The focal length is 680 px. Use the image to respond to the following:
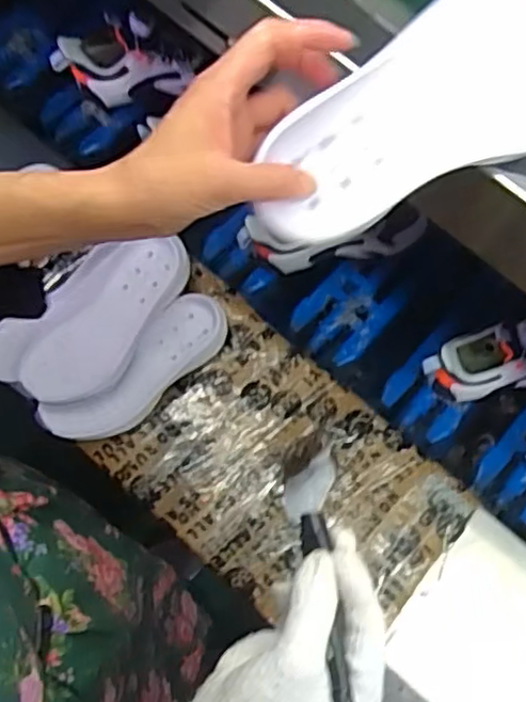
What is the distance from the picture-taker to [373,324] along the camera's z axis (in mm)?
812

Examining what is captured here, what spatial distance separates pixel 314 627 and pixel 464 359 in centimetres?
42.7

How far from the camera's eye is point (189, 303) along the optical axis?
0.762 metres

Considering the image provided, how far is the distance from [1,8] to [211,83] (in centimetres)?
76.8

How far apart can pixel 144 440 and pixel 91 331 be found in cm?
12.6

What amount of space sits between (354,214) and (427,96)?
71 mm

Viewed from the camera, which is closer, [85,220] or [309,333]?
[85,220]

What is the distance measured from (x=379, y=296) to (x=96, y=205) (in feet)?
1.581

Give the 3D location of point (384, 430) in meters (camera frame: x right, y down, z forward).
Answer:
(0.132, 0.087, 0.726)

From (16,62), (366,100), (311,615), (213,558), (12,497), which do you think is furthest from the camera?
(16,62)

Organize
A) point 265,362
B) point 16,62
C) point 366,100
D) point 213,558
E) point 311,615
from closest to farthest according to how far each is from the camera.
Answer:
point 311,615 → point 366,100 → point 213,558 → point 265,362 → point 16,62

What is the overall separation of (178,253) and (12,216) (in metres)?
0.347

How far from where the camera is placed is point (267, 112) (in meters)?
0.437

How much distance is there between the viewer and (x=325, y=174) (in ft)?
1.365

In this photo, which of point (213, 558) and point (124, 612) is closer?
point (124, 612)

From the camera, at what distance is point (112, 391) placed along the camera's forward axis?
73.8 cm

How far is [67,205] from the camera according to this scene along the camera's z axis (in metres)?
0.404

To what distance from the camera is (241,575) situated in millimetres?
682

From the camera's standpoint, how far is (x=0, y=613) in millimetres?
318

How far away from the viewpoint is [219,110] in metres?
0.390

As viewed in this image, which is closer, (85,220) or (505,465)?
(85,220)

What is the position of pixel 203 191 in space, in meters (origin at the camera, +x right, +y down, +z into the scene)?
(-0.031, -0.084, 0.388)

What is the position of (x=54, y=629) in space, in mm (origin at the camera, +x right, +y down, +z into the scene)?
(-140, 189, 450)
